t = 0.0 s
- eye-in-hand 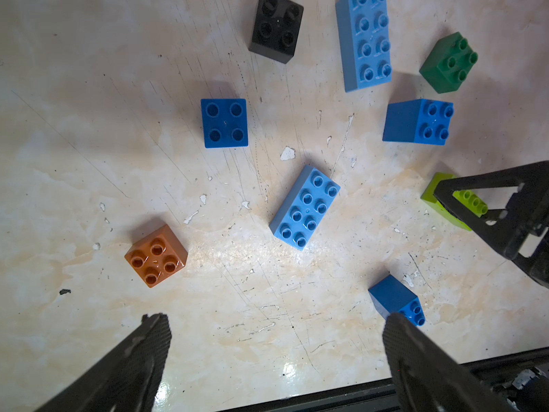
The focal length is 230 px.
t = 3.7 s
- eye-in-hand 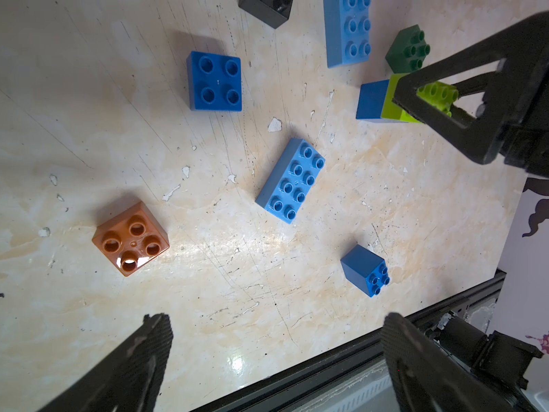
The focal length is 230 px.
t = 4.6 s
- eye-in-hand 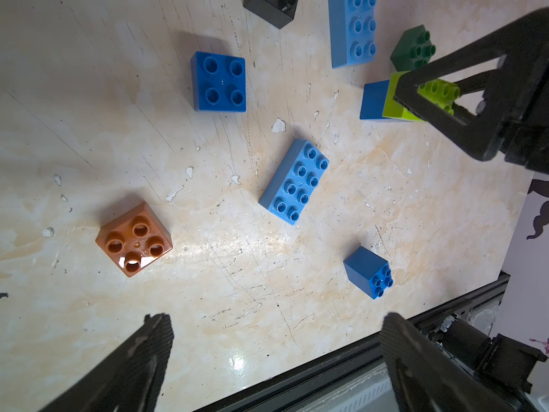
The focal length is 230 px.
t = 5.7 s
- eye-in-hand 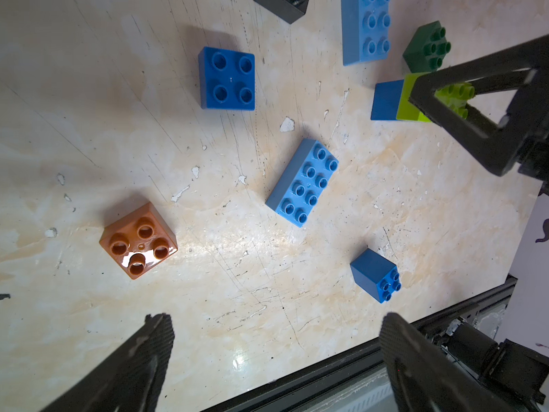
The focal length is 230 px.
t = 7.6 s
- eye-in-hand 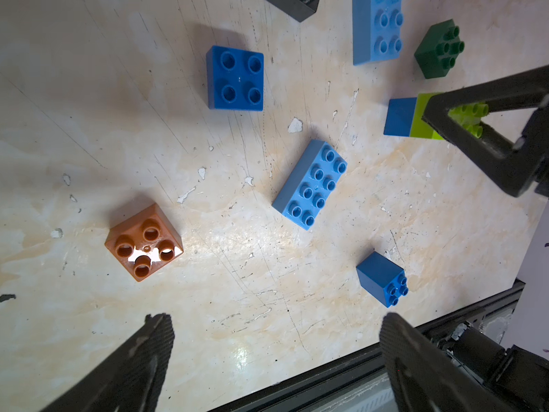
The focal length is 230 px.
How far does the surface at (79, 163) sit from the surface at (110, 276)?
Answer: Close to 7.1 cm.
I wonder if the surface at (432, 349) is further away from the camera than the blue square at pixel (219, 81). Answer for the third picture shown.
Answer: no
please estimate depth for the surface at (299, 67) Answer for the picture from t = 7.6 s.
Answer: It's about 16.9 cm away.
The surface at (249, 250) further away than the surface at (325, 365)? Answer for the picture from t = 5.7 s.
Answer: no
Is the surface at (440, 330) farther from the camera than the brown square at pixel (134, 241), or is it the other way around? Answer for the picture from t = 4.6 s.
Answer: The surface at (440, 330), it's more distant.
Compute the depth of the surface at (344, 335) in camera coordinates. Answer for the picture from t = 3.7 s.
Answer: I'd say 32.5 cm.
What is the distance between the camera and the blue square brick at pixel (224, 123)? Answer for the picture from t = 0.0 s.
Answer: 16.1 cm or so.
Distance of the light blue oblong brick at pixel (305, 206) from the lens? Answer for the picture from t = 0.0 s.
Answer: It's about 19.4 cm away.
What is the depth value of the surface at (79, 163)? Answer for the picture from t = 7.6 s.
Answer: 12.8 cm, roughly.
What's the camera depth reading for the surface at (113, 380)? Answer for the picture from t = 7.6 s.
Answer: Close to 6.5 cm.
